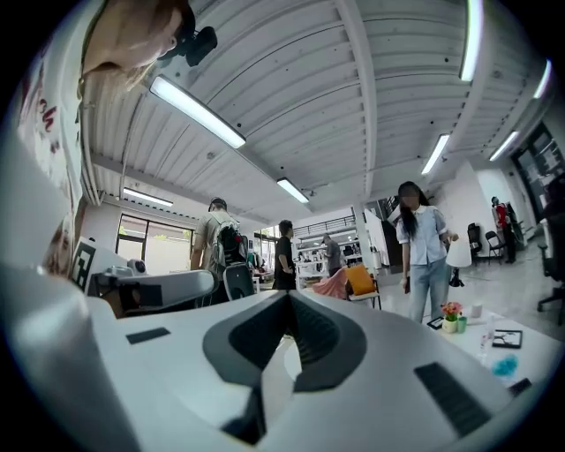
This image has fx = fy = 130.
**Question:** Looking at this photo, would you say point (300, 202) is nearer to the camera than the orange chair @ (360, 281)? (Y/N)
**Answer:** N

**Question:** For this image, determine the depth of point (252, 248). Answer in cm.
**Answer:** Its depth is about 605.0 cm.

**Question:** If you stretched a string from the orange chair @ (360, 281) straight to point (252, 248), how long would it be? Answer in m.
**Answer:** About 5.013 m, straight-line.

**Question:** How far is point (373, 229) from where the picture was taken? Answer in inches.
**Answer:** It's about 237.7 in away.

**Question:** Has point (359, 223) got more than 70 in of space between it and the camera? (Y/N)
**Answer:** Y

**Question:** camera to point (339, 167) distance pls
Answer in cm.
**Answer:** It's 266.2 cm away.

